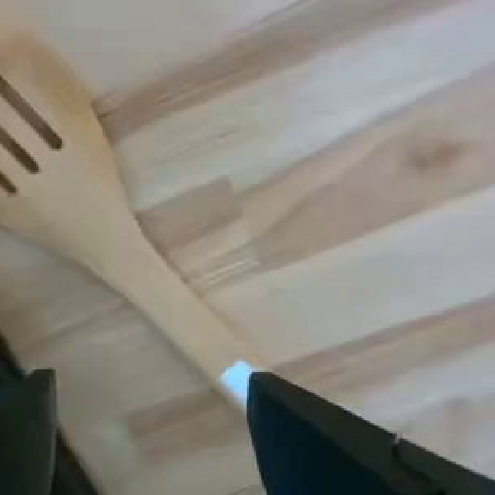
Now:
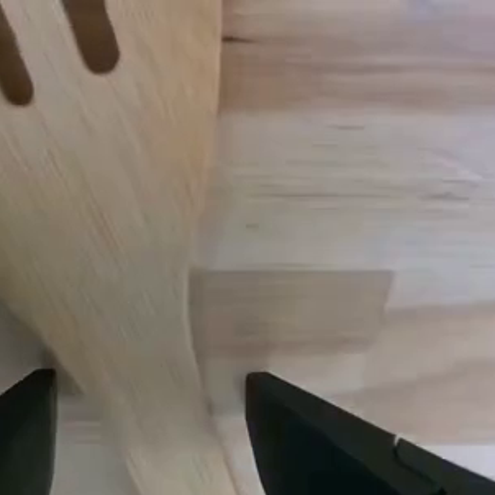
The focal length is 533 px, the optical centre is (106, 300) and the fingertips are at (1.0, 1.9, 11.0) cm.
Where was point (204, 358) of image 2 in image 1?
[166, 251]
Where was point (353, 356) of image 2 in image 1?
[236, 223]
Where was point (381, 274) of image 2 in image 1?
[222, 179]
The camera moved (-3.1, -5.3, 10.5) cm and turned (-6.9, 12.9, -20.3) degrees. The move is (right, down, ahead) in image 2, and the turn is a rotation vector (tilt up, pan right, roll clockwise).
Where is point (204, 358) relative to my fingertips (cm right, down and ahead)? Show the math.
In image 1: (166, 251)
Lens distortion: small
Corrected for the turn = (166, 251) rotated by (6.9, -12.9, 20.3) degrees = (73, 190)
Parallax in y = 190 - 358 = -168 px
Pixels from centre = 190 - 300 = -110 px
Depth = (focal length × move down - pixels from centre × move ahead) / parallax = (533 × (-5.3) - (-110) × 10.5) / (-168) = (-2824.9 - (-1155)) / (-168) = -1669.9 / (-168) = 9.9 cm
Right of the camera = (x - centre x) × depth / focal length = (204 - 106) × 9.9 / 533 = 1.8 cm
Down from the camera = (y - centre y) × depth / focal length = (358 - 300) × 9.9 / 533 = 1.1 cm
Offset = (right, down, depth) - fingertips = (1.8, 1.1, 9.9) - (1.0, 1.9, 11.0) = (0.8, -0.8, -1.1) cm
Is that point where the fingertips would close? maybe
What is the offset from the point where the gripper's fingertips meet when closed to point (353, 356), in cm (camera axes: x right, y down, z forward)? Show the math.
In image 1: (236, 223)
Lens distortion: small
Corrected for the turn = (236, 223) rotated by (6.9, -12.9, 20.3) degrees = (147, 190)
Parallax in x = 147 - 353 = -206 px
Pixels from centre = 147 - 106 = 41 px
Depth = (focal length × move right - pixels from centre × move ahead) / parallax = (533 × (-3.1) - 41 × 10.5) / (-206) = (-1652.3 - 430.5) / (-206) = -2082.8 / (-206) = 10.1 cm
Right of the camera = (x - centre x) × depth / focal length = (353 - 106) × 10.1 / 533 = 4.7 cm
Down from the camera = (y - centre y) × depth / focal length = (356 - 300) × 10.1 / 533 = 1.1 cm
Offset = (right, down, depth) - fingertips = (4.7, 1.1, 10.1) - (1.0, 1.9, 11.0) = (3.7, -0.8, -0.9) cm
Is that point where the fingertips would close? maybe
